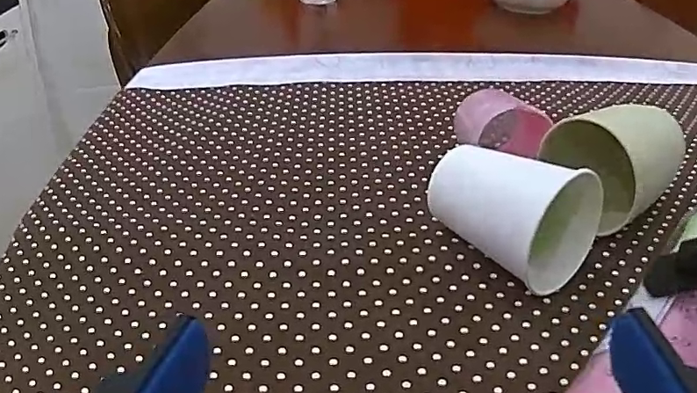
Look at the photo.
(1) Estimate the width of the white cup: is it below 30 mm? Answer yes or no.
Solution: no
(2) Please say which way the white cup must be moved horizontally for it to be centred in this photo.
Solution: left
